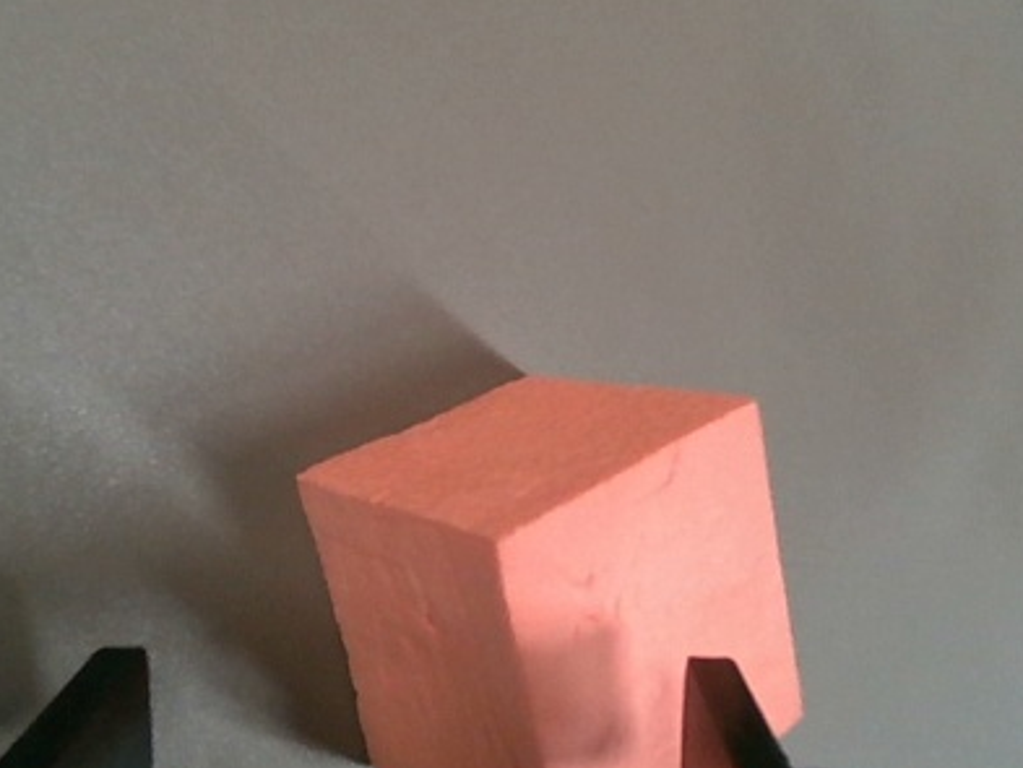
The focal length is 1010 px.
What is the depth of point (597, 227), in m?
0.223
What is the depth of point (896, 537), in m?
0.303
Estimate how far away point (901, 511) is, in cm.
30.4
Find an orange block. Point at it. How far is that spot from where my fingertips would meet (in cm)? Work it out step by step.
Where the fingertips would meet: pixel (418, 741), depth: about 16.4 cm
Orange block: pixel (534, 550), depth: about 13.7 cm
Ahead = object depth - fingertip depth = 13.7 - 16.4 = -2.7 cm
Right of the fingertips: about 1.8 cm
Down from the fingertips: about -3.6 cm
Straight-line distance = sqrt(ahead^2 + right^2 + down^2) = sqrt((-2.7)^2 + 1.8^2 + (-3.6)^2) = 4.8 cm
